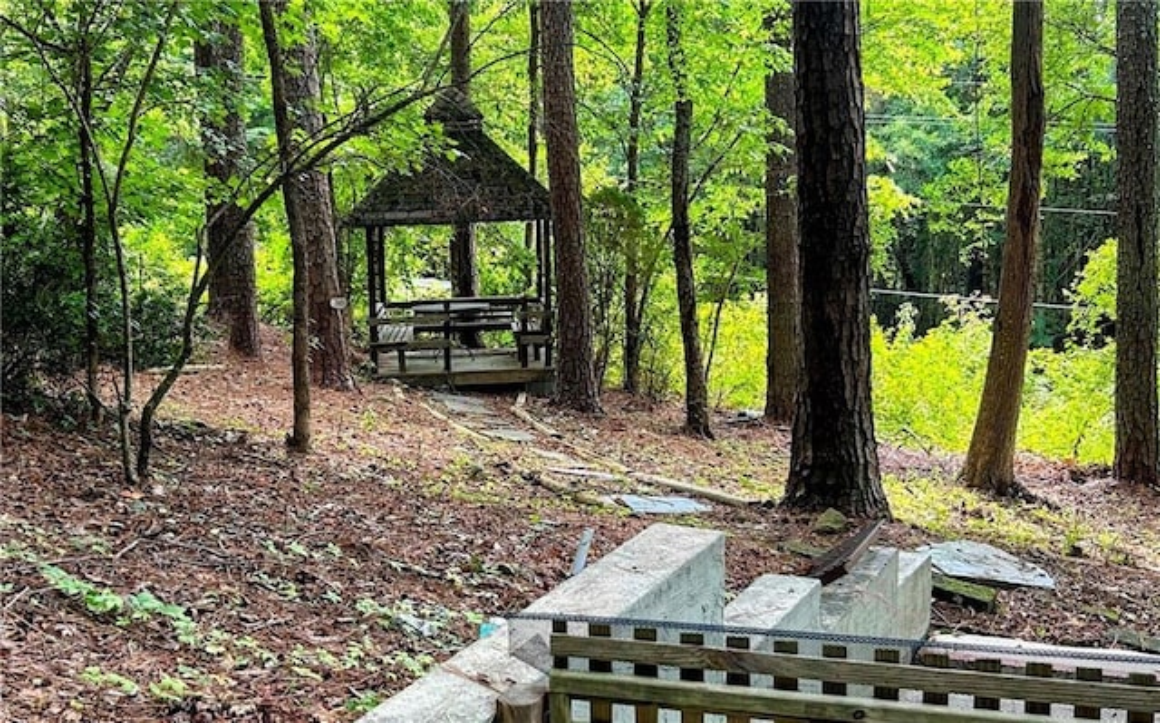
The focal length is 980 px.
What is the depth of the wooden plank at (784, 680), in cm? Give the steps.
Edge pixels: (785, 640), (786, 690)
True span ≈ 13.1 cm
Span in pixels = sqrt((786 - 785)^2 + (690 - 640)^2) = 50 px
Depth = focal length * true span / span in pixels = 980 * 13.1 / 50 = 256.8 cm
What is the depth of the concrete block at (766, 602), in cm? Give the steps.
Edge pixels: (724, 608), (820, 613)
True span ≈ 38.8 cm
Span in pixels = sqrt((820 - 724)^2 + (613 - 608)^2) = 96 px
Depth = focal length * true span / span in pixels = 980 * 38.8 / 96 = 396.1 cm
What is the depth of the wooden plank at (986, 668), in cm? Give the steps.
Edge pixels: (987, 658), (987, 709)
True span ≈ 12.5 cm
Span in pixels = 709 - 658 = 51 px
Depth = focal length * true span / span in pixels = 980 * 12.5 / 51 = 240.2 cm
